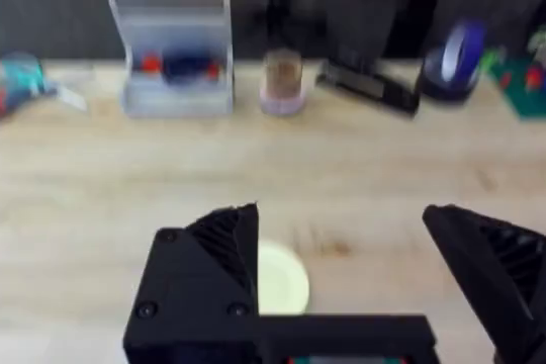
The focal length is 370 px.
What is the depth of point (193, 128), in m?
0.600
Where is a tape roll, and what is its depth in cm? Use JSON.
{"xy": [450, 92], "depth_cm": 61.4}
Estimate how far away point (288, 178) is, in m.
0.541
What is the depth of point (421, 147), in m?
0.580
